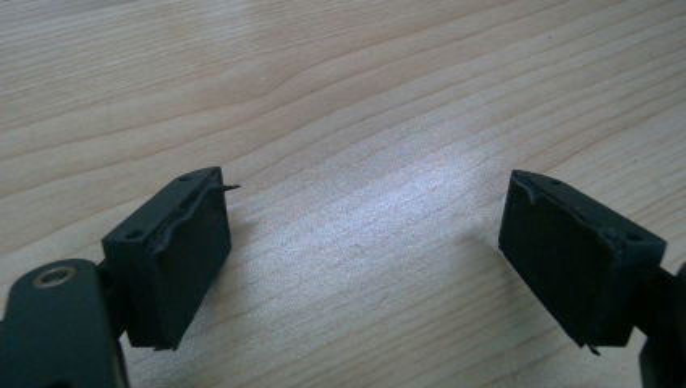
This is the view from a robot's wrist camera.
What's the range from the camera to the surface at (222,133)? Round it. 5 inches
i need the depth for the surface at (558,193)
Round it. 3 inches
Could you estimate how far the surface at (382,181) is from the camera? Round it. 5 inches
Roughly how far is the surface at (612,282) from the surface at (94,162) in the actual scene? Round it. 6 inches
distance the surface at (424,154) and the surface at (222,133)
Round it. 3 inches
What is the distance between the camera and the surface at (424,154)? Round it. 5 inches
Distance of the surface at (558,193) relative to the surface at (382,181)? Round it. 2 inches
depth from camera for the surface at (94,162)
Round it. 4 inches
